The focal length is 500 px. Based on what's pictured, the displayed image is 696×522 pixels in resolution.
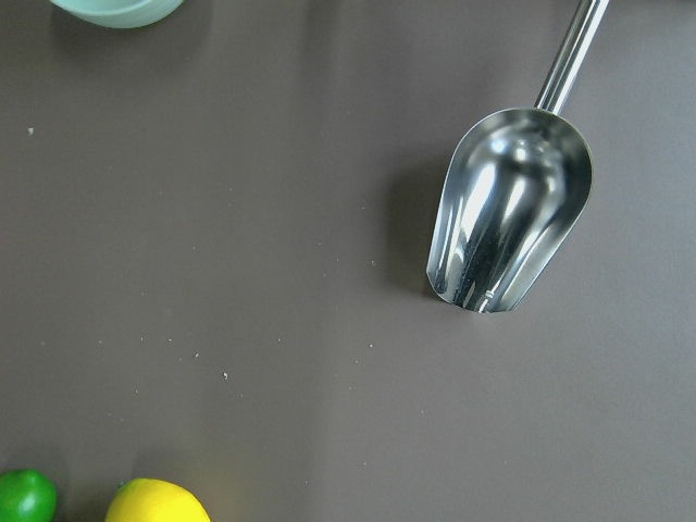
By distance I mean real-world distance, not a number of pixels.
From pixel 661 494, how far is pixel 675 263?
0.168m

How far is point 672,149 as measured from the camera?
1.249 feet

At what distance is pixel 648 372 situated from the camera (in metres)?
0.368

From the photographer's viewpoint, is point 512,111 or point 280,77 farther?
point 280,77

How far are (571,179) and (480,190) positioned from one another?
0.201 feet

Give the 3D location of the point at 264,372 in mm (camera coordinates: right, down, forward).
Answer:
(-64, 86, 382)

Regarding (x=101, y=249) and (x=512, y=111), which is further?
(x=101, y=249)

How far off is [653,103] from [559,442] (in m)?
0.266

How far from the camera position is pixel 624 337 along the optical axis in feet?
1.217

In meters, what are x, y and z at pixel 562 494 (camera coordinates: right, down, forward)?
(0.155, 0.171, 0.364)

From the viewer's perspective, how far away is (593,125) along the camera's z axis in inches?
15.18

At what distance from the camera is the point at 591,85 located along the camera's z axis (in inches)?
15.28

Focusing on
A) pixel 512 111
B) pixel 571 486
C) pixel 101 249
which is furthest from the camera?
pixel 101 249

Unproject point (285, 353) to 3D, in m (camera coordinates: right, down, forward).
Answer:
(-0.049, 0.072, 0.383)

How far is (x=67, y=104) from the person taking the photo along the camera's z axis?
1.341ft

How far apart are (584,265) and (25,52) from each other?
48.0 cm

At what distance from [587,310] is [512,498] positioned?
14.8 cm

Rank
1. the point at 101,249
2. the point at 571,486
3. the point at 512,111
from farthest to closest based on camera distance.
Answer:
1. the point at 101,249
2. the point at 571,486
3. the point at 512,111

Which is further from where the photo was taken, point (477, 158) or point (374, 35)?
point (374, 35)

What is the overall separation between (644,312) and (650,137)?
13.3 cm

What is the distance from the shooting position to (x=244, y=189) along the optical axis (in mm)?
395

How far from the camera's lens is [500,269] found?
14.22 inches

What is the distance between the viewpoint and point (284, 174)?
1.295ft
